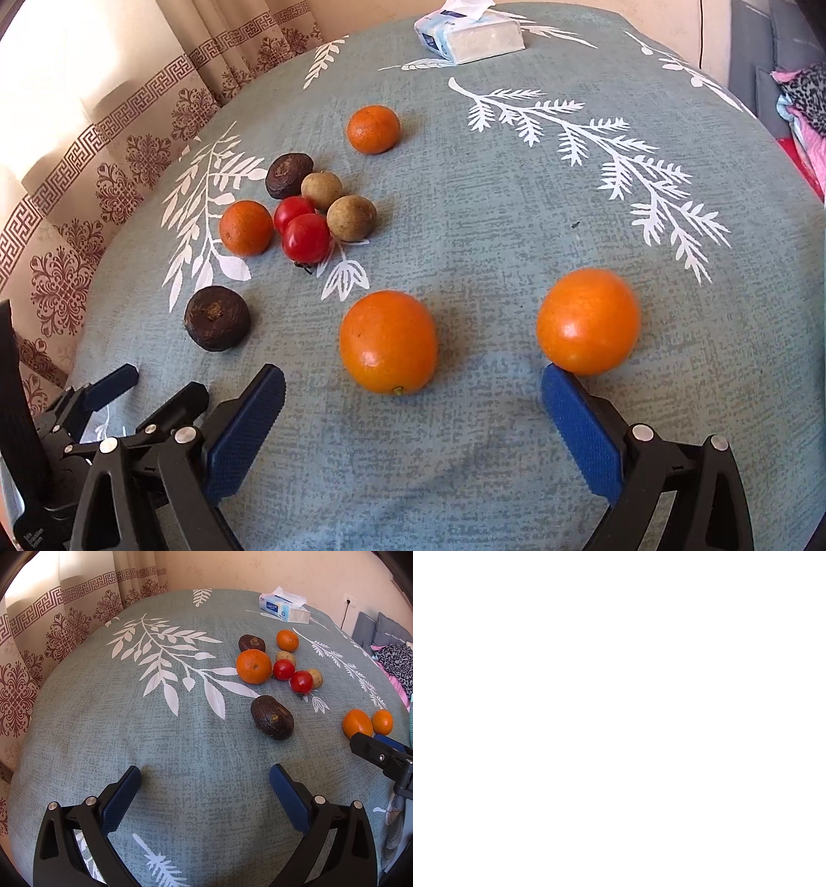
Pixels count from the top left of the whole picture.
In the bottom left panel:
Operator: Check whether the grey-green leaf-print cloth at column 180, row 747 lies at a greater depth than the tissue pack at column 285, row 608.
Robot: no
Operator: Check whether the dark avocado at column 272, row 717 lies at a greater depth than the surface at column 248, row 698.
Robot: no
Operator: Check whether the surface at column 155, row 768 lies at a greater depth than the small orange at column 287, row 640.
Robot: no
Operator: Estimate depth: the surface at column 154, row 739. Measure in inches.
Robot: 5.1 in
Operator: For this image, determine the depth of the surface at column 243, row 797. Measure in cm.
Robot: 10.1 cm
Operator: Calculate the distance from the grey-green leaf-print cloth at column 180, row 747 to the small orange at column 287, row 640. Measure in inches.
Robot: 8.6 in
